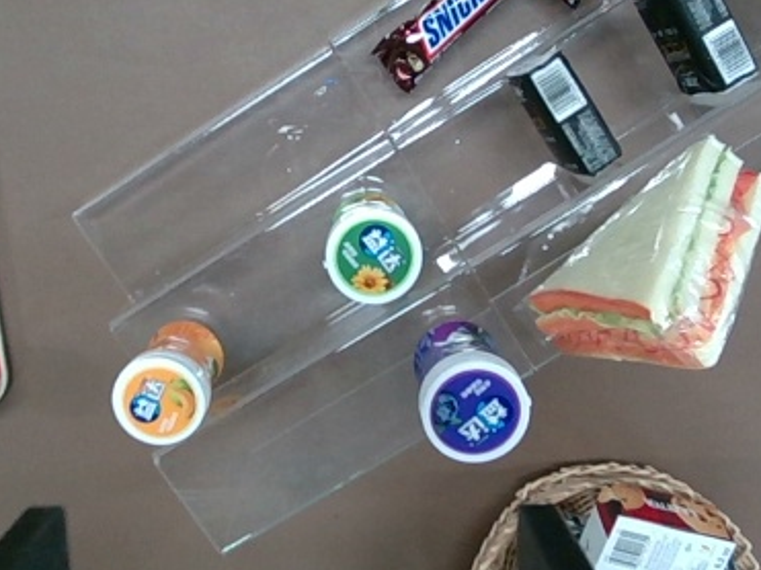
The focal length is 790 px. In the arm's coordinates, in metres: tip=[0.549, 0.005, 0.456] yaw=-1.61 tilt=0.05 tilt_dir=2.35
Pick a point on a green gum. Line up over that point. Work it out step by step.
Green gum: pixel (374, 253)
Going straight down, the gripper lands at: (351, 252)
Gap right in the image ≈ 0.013 m
Gap up in the image ≈ 0.000 m
Image right, in the arm's axes = (cos(yaw), sin(yaw)) = (cos(-1.61), sin(-1.61)) = (-0.039, -0.999)
Image up, in the arm's axes = (-sin(yaw), cos(yaw)) = (0.999, -0.039)
Move = gap right * image right + gap up * image up = 0.013 * (-0.039, -0.999) + 0.000 * (0.999, -0.039) = (-0.001, -0.013) m
Target = tip + move = (0.549, 0.005) + (-0.001, -0.013) = (0.548, -0.008) m
Length of the move = sqrt((-0.001)^2 + (-0.013)^2) = 0.013 m
Lined up before the move (within 0.02 m)? 0.013 < 0.02, so yes
